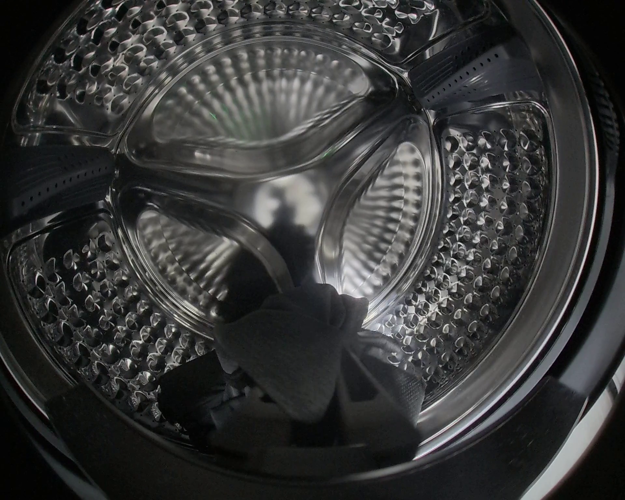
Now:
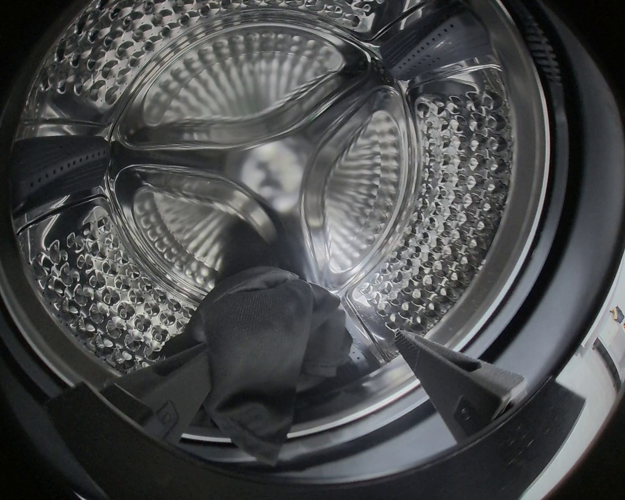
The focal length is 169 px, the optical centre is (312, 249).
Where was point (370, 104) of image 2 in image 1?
[397, 135]
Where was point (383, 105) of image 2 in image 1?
[410, 136]
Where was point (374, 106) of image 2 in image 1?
[400, 137]
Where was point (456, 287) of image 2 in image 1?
[475, 339]
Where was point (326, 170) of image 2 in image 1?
[349, 203]
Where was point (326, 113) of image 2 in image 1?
[350, 142]
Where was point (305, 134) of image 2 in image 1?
[325, 164]
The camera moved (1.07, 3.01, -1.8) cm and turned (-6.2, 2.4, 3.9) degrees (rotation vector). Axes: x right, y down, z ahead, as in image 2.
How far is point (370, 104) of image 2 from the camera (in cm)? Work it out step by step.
In image 1: (397, 135)
Lens distortion: too large to triangulate
Depth by eye ~ 20.1 cm
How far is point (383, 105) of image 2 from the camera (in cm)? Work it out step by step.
In image 1: (410, 136)
Lens distortion: too large to triangulate
Depth by eye ~ 20.5 cm
